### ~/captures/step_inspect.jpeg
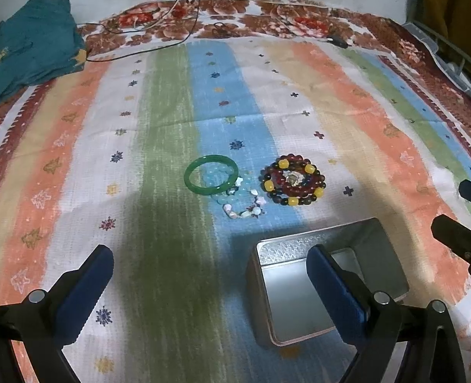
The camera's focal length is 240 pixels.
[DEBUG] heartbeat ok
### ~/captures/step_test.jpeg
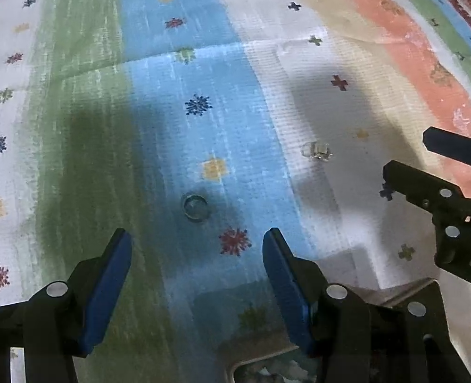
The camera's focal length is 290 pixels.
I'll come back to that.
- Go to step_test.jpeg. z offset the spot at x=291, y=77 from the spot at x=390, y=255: 3.9 cm
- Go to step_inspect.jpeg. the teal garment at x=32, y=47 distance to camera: 45.0 cm
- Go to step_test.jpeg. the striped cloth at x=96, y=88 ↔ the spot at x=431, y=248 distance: 34.2 cm
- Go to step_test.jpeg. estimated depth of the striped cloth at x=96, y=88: 22.9 cm
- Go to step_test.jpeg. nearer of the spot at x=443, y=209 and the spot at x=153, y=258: the spot at x=443, y=209
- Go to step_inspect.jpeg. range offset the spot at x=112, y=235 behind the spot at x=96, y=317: 6.0 cm
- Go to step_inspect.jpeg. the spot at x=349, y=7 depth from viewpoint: 80.7 cm
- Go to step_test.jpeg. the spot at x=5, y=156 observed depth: 19.2 cm
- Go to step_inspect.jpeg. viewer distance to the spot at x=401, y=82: 60.1 cm
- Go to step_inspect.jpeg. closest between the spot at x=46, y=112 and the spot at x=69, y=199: the spot at x=69, y=199
